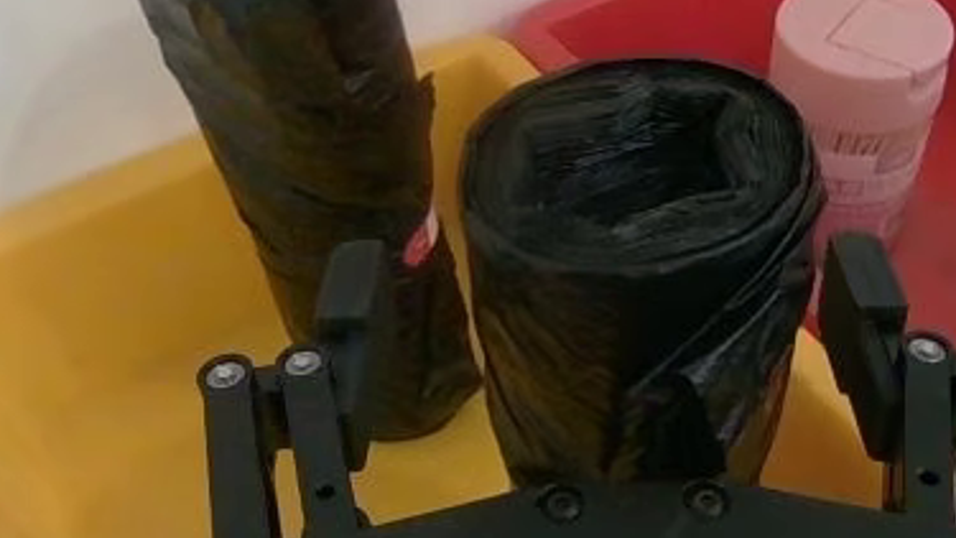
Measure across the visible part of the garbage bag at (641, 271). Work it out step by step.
Actual size ≈ 4.4 cm
Opposite edges: (470, 274), (812, 270)
Size in the image = √((812 - 470)² + (274 - 270)²) = 342 px
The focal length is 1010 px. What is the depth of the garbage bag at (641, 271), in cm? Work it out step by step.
Depth = focal length · actual size / size in the image = 1010 · 4.4 / 342 = 13.0 cm
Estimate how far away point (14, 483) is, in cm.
25.0
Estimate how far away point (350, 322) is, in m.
0.143
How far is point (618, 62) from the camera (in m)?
0.141
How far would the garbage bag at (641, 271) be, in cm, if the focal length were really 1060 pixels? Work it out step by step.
Depth = focal length · actual size / size in the image = 1060 · 4.4 / 342 = 13.6 cm
